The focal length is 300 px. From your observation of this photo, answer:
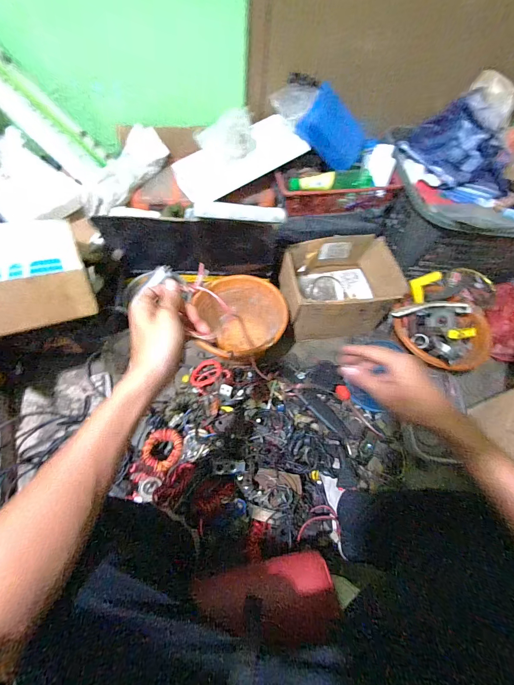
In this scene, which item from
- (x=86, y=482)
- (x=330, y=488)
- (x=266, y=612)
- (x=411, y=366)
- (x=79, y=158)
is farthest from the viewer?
(x=79, y=158)

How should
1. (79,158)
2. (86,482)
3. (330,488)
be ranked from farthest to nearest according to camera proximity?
1. (79,158)
2. (330,488)
3. (86,482)

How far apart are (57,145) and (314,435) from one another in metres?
0.969

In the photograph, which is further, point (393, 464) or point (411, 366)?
point (393, 464)

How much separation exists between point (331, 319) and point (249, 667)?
0.703m

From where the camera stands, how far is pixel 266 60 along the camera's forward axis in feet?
2.489

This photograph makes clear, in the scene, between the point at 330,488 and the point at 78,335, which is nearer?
the point at 330,488

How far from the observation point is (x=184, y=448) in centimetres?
72.3

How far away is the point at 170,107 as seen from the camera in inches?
33.80

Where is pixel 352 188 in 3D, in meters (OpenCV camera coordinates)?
(0.268, -0.431, 0.849)

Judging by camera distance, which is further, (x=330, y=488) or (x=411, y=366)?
(x=330, y=488)

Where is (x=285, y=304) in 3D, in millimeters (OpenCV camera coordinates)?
(74, -100, 798)

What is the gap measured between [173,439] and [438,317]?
75.8 cm

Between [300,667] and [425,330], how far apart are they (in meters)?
0.740

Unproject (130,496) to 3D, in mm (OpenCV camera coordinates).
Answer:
(-295, 360, 706)

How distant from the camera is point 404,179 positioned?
0.833 meters

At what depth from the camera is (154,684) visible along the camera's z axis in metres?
0.374

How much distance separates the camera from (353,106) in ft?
2.984

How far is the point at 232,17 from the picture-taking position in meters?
0.757

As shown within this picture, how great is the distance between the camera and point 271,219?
0.675 meters

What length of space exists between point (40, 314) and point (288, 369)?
59.8 centimetres

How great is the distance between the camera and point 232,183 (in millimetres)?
781

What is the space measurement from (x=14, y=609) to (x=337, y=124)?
1000 mm
